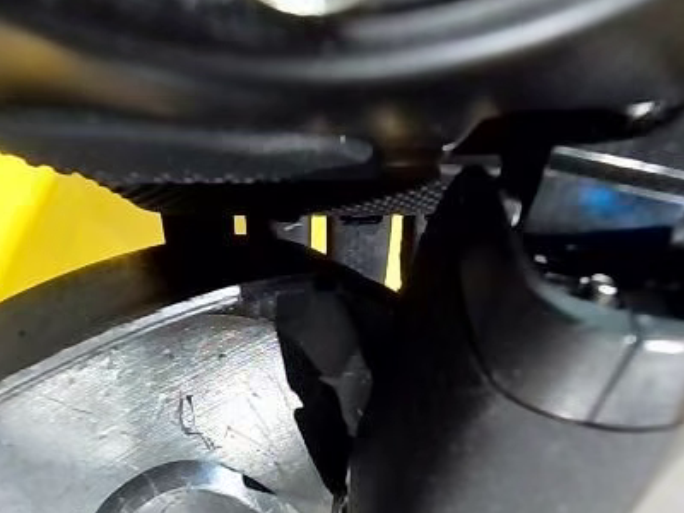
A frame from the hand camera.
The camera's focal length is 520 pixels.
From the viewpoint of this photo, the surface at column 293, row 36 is 46 mm away.
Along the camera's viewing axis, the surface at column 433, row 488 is 66 mm out.
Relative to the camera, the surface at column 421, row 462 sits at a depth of 67 mm.
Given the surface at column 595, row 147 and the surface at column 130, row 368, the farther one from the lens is the surface at column 130, row 368.
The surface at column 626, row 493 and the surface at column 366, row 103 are 55 mm apart.
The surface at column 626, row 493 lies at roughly 61 mm from the camera.
